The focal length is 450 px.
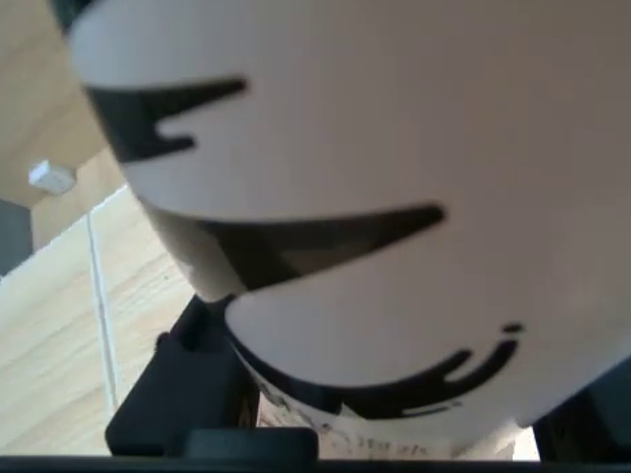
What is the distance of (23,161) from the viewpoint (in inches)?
53.07

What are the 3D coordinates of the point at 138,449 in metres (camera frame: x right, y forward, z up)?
(-0.026, 0.069, -0.031)

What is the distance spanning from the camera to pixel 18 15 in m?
1.061

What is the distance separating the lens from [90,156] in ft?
4.607

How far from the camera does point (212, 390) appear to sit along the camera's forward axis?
2.99 inches

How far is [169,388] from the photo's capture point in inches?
3.01

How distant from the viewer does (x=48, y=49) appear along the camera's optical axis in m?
1.130

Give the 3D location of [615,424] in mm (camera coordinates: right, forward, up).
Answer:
(46, 65, -29)

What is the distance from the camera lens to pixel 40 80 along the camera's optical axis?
46.42 inches

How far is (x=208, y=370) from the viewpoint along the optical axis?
0.260ft

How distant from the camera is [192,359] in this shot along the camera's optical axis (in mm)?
81
